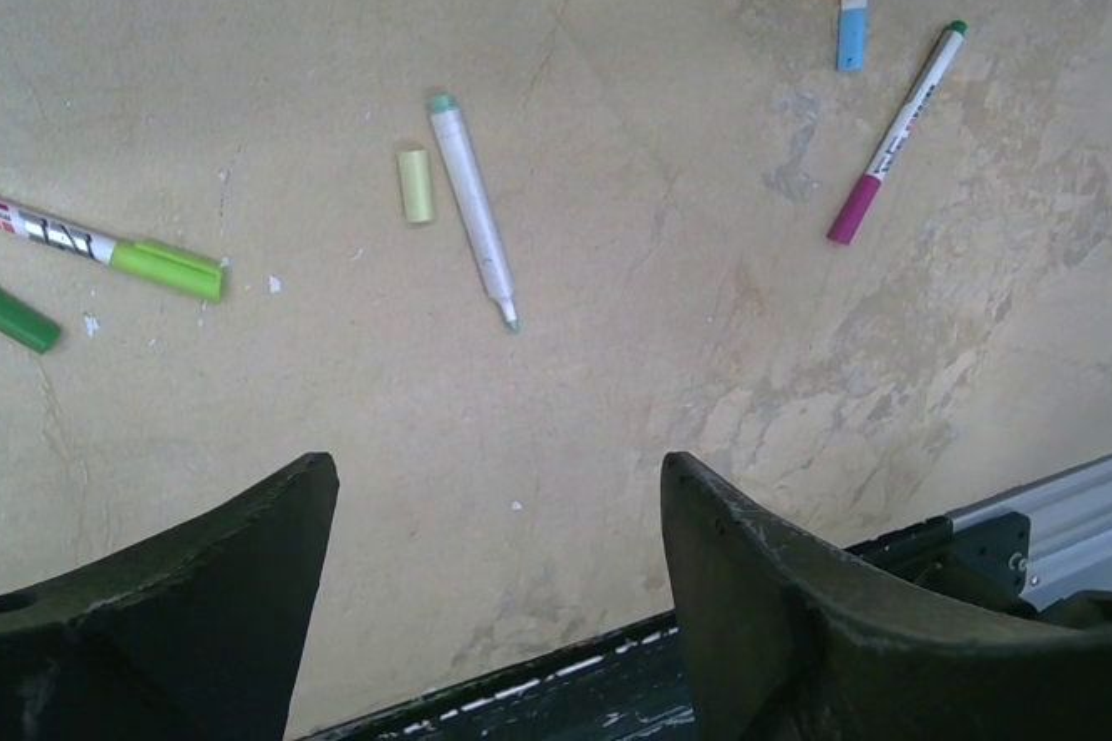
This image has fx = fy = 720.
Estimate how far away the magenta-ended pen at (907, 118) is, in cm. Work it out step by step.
True size ≈ 14.0 cm
Edge pixels: (837, 241), (962, 22)
Size in pixels = sqrt((962 - 837)^2 + (241 - 22)^2) = 252 px
Depth = focal length * true size / size in pixels = 720 * 14.0 / 252 = 40.0 cm
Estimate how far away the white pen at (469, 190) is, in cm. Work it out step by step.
True size ≈ 11.3 cm
Edge pixels: (439, 96), (515, 333)
Size in pixels = sqrt((515 - 439)^2 + (333 - 96)^2) = 249 px
Depth = focal length * true size / size in pixels = 720 * 11.3 / 249 = 32.7 cm
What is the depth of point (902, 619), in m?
0.067
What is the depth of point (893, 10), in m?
0.388
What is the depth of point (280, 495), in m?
0.113
